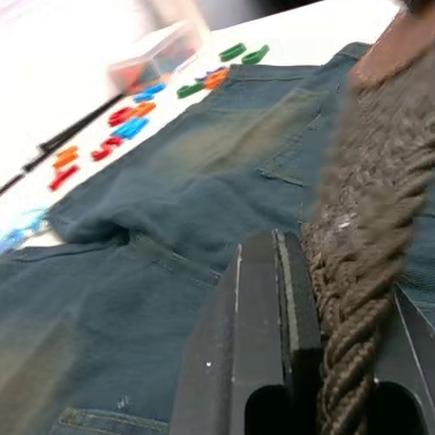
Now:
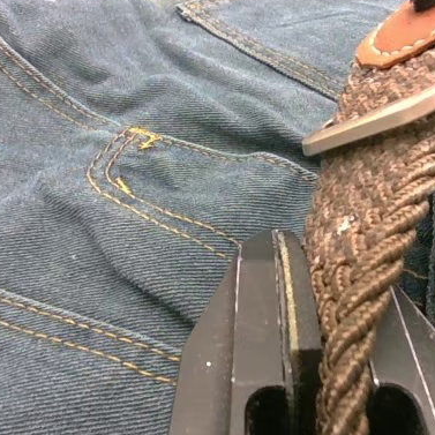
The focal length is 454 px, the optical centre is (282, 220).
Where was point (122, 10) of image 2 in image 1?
[222, 192]
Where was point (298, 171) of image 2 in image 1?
hidden
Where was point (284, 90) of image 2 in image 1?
hidden
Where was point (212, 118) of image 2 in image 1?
hidden
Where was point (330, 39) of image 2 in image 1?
hidden
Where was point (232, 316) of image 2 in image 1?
on the gripper
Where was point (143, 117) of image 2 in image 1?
hidden
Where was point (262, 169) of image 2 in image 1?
hidden
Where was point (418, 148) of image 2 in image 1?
moved
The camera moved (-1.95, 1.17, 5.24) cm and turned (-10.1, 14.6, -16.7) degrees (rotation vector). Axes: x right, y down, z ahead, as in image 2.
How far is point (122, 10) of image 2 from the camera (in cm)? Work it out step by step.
In image 1: (222, 192)
Lens distortion: small
Without the rotation = (222, 192) rotated by (10.1, -14.6, 16.7) degrees = (119, 70)
Disparity in y = 70 - 10 = 60 px
Pixels from centre = 70 - 220 = -150 px
Depth = (focal length × move down - pixels from centre × move ahead) / disparity = (454 × 1.17 - (-150) × 5.24) / 60 = (531.18 - (-786)) / 60 = 1317.18 / 60 = 22.0 cm
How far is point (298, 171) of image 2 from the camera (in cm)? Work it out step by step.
In image 1: hidden, so can't triangulate
Depth by eye ≈ 14.4 cm
